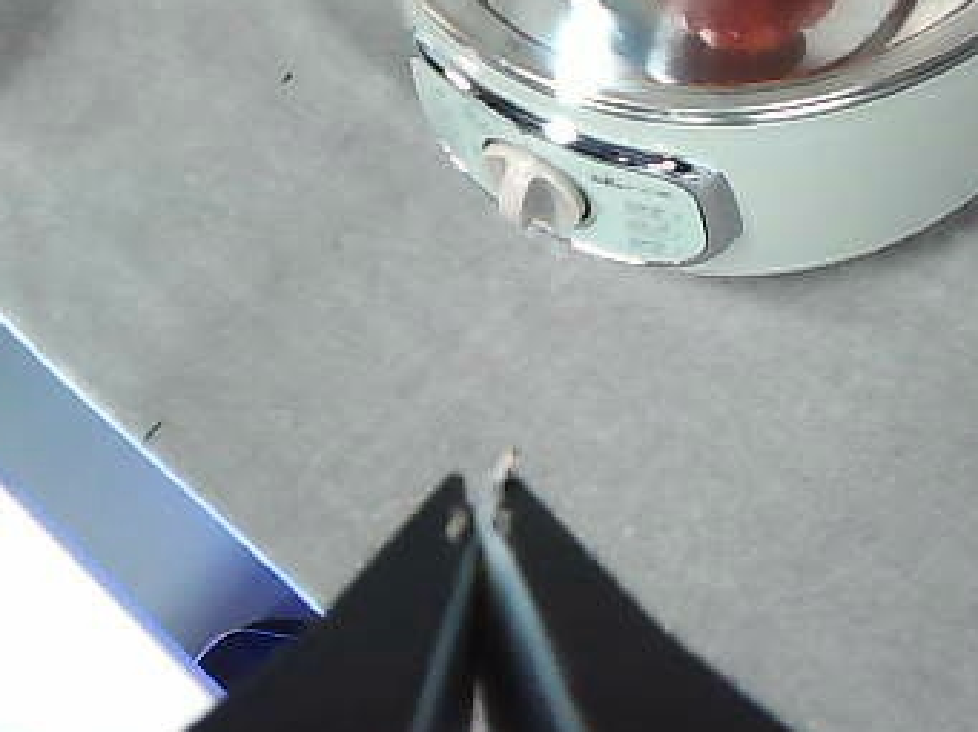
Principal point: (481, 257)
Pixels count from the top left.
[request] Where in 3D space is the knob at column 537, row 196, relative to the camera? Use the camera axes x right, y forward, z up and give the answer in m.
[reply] (0.018, 0.407, 0.019)
